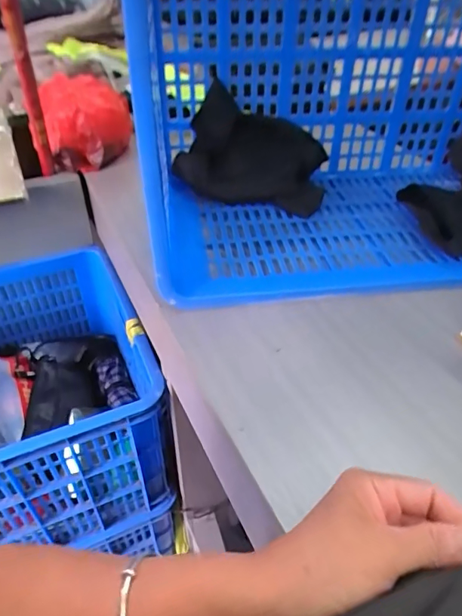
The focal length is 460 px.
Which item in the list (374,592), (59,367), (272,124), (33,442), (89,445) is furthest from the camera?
(59,367)

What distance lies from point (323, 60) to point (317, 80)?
0.03m

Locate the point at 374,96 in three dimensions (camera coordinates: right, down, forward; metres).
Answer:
(0.226, -0.333, 0.717)

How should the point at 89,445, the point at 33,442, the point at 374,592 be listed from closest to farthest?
the point at 374,592
the point at 33,442
the point at 89,445

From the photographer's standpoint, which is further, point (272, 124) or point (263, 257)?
point (272, 124)

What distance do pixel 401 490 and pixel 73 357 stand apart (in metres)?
0.80

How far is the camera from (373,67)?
0.69 meters

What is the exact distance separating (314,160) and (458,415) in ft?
1.54

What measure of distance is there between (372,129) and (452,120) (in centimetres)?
13.3

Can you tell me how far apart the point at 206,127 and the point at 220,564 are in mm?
561

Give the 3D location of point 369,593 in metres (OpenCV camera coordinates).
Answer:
(0.072, 0.149, 0.238)

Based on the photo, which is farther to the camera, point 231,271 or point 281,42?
point 281,42

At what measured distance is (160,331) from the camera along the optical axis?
0.58m

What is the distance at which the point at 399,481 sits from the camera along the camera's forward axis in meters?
0.28

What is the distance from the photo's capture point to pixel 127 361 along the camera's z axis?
831 mm

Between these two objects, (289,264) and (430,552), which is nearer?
(430,552)

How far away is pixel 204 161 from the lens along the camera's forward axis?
2.185 feet

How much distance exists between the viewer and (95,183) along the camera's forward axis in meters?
0.84

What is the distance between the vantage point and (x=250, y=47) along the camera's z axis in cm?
64.0

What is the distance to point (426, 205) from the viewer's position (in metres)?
0.61

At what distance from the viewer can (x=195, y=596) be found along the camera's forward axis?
24.7 cm

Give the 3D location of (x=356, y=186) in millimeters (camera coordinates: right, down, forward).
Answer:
(213, -205, 772)

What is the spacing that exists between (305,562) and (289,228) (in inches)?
19.19
